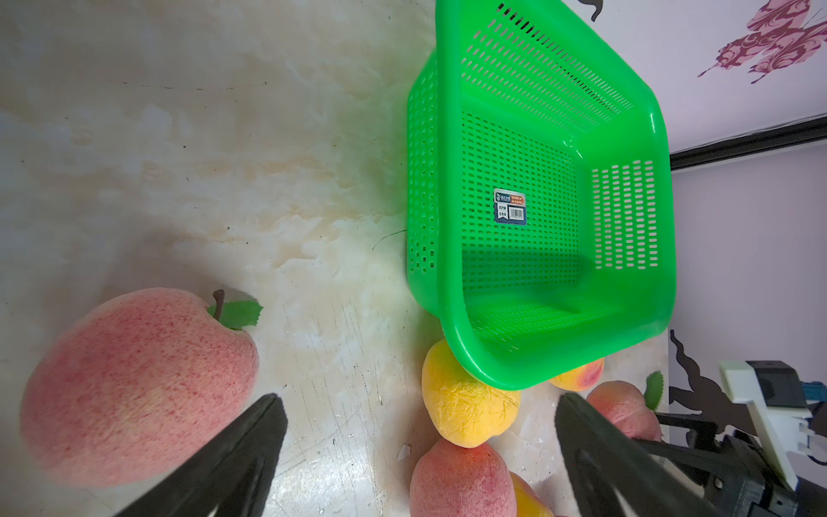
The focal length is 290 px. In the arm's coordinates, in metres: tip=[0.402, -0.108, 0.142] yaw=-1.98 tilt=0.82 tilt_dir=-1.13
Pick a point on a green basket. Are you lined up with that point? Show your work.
Green basket: pixel (541, 270)
Where the gripper would land if it went straight down: (310, 345)
Error right in the image ≈ 0.268 m
Error up in the image ≈ 0.054 m
Image right, in the arm's axes = (cos(yaw), sin(yaw)) = (cos(-1.98), sin(-1.98)) = (-0.398, -0.917)
Image up, in the arm's axes = (-sin(yaw), cos(yaw)) = (0.917, -0.398)
Move = error right * image right + error up * image up = 0.268 * (-0.398, -0.917) + 0.054 * (0.917, -0.398) = (-0.057, -0.267) m
Target = tip + move = (0.402, -0.108) + (-0.057, -0.267) = (0.345, -0.375) m
Distance to move = sqrt((-0.057)^2 + (-0.267)^2) = 0.273 m
Lined up (within 0.02 m)? 0.273 >= 0.02, so no
